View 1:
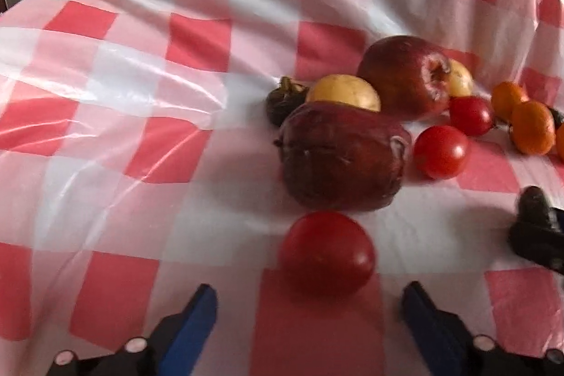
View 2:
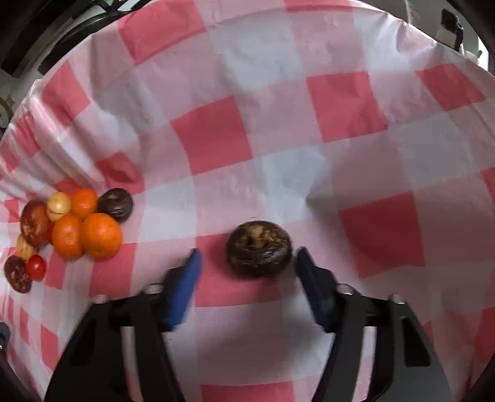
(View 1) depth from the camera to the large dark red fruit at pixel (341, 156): 111 mm.
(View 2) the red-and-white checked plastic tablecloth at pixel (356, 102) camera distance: 115 mm.
